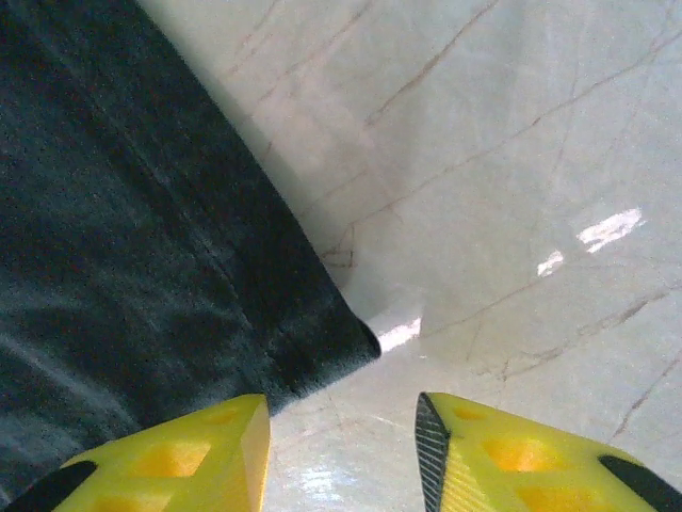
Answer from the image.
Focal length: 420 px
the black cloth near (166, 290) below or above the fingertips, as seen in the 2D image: above
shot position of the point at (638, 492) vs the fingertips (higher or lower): lower
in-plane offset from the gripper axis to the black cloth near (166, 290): 0.042 meters left, 0.021 meters up
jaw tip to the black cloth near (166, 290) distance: 0.050 meters
